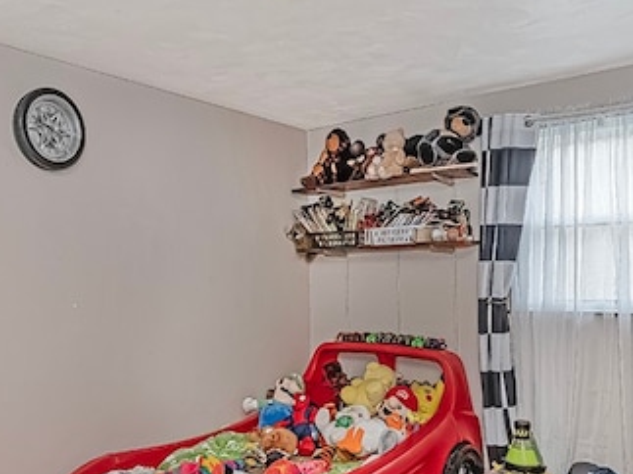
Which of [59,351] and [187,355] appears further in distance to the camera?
[187,355]

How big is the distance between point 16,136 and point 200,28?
0.89m

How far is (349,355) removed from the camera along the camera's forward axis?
4.10 m

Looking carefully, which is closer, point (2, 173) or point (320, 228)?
point (2, 173)

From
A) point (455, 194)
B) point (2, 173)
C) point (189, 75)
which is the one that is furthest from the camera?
point (455, 194)

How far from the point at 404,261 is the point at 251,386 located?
120cm

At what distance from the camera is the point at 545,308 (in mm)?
3412

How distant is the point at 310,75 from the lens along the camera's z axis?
323 cm

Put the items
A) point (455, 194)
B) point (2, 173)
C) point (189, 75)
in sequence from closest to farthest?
point (2, 173)
point (189, 75)
point (455, 194)

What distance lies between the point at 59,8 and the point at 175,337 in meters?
1.67

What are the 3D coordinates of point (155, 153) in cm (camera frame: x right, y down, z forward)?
(-83, -41, 331)

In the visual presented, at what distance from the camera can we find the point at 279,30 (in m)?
2.64

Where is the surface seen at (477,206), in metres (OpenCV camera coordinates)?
(0.87, -0.15, 3.71)

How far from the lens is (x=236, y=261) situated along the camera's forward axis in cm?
376

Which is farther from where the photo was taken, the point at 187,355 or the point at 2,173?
the point at 187,355

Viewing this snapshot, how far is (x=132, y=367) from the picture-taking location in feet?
10.1

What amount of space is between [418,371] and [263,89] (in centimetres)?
184

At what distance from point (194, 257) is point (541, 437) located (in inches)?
81.8

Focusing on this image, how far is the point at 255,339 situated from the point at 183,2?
2.09m

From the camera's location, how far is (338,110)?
156 inches

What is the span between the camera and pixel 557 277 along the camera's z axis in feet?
11.1

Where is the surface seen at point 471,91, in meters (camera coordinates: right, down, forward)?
(0.81, -0.75, 3.65)

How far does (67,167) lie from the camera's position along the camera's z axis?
9.40 ft
